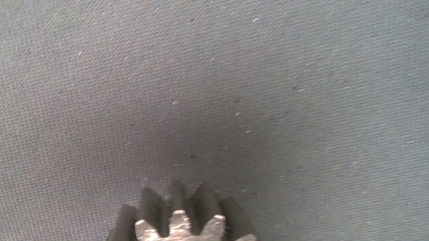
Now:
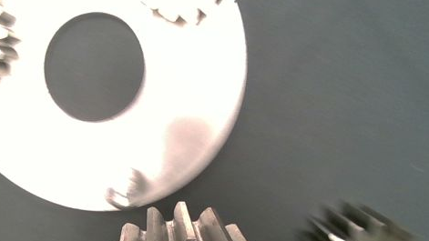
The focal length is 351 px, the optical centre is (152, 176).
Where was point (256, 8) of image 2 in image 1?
out of view
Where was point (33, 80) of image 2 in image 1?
out of view
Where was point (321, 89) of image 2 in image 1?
out of view
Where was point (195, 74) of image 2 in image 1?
out of view
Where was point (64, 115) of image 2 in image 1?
out of view
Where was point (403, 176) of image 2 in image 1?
out of view
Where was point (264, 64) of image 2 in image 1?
out of view
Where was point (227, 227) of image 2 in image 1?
on the gripper
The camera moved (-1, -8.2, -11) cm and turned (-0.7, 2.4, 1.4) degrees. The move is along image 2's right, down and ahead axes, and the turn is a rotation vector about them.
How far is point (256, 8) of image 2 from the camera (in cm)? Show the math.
Same point in image 1: out of view, so can't triangulate
Depth by eye ≈ 15.7 cm
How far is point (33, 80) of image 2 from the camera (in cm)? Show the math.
Same point in image 1: out of view, so can't triangulate
Depth by eye ≈ 15.8 cm
